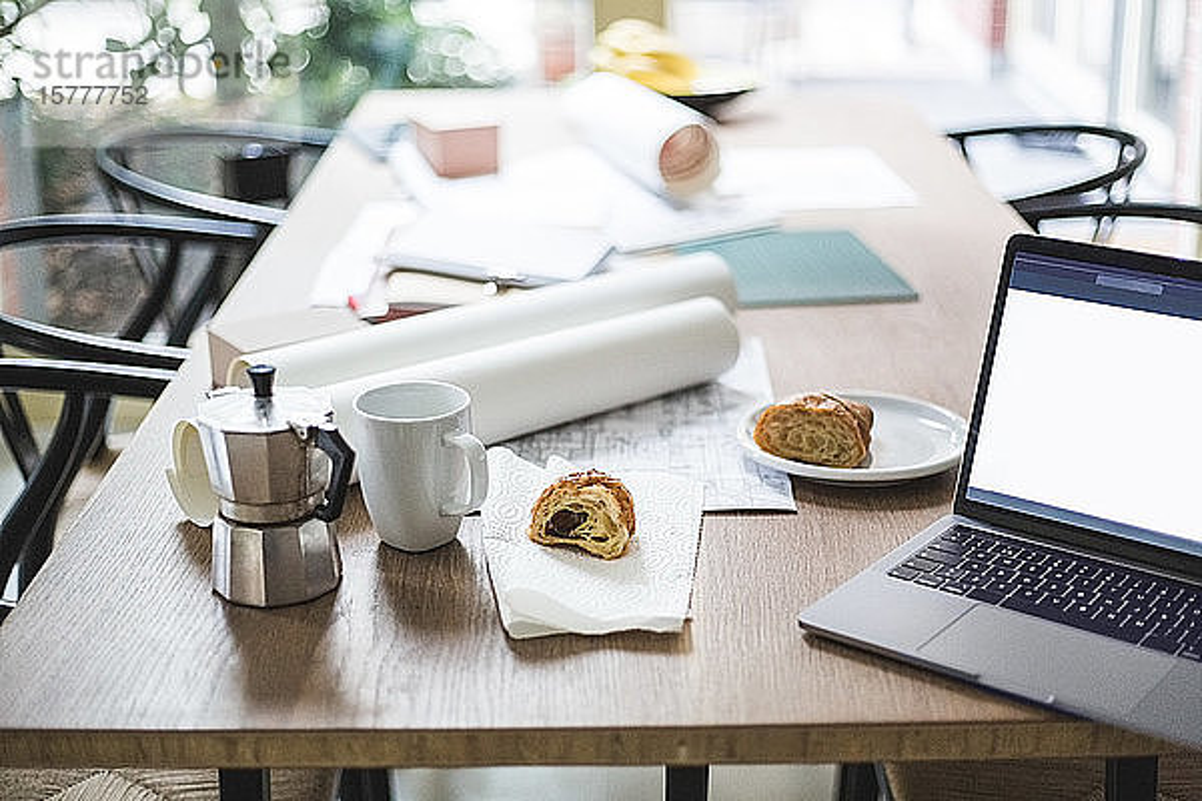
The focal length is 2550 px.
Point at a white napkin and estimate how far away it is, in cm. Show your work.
Position in the image: (581, 575)
Opposite edges: (485, 551), (694, 565)
Apparent size = sqrt((694 - 485)^2 + (565 - 551)^2) = 209 px
Actual size: about 13.9 cm
Depth = focal length * actual size / apparent size = 2550 * 13.9 / 209 = 169.6 cm
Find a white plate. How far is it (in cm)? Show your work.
Position in the image: (890, 443)
Opposite edges: (748, 453), (966, 435)
Apparent size = sqrt((966 - 748)^2 + (453 - 435)^2) = 219 px
Actual size: about 16.5 cm
Depth = focal length * actual size / apparent size = 2550 * 16.5 / 219 = 192.1 cm
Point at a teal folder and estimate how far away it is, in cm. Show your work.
Position in the image: (806, 269)
Opposite edges: (676, 251), (912, 287)
Apparent size = sqrt((912 - 676)^2 + (287 - 251)^2) = 239 px
Actual size: about 22.9 cm
Depth = focal length * actual size / apparent size = 2550 * 22.9 / 239 = 244.3 cm
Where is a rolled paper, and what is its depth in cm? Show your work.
Position in the image: (491, 321)
Opposite edges: (227, 381), (728, 273)
Apparent size = sqrt((728 - 227)^2 + (381 - 273)^2) = 513 px
Actual size: about 40.6 cm
Depth = focal length * actual size / apparent size = 2550 * 40.6 / 513 = 201.8 cm
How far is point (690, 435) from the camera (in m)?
1.96
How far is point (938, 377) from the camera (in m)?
2.08
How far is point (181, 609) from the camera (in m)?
1.66
